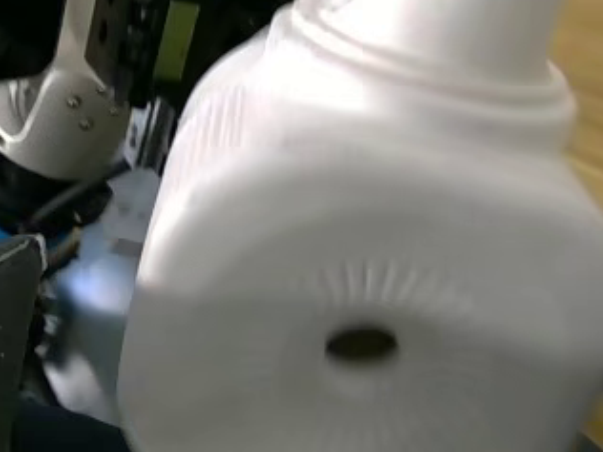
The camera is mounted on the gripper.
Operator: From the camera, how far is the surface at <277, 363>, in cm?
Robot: ~8.8 cm
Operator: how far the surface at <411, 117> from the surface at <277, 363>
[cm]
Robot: ~3.3 cm
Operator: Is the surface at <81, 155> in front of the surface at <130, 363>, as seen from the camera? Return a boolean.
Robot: false
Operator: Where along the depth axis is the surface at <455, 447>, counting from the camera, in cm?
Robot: ~9.3 cm
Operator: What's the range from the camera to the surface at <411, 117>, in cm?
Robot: ~7.5 cm
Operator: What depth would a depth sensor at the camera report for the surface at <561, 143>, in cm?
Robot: ~8.4 cm
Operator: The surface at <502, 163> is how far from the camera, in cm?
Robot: ~7.8 cm
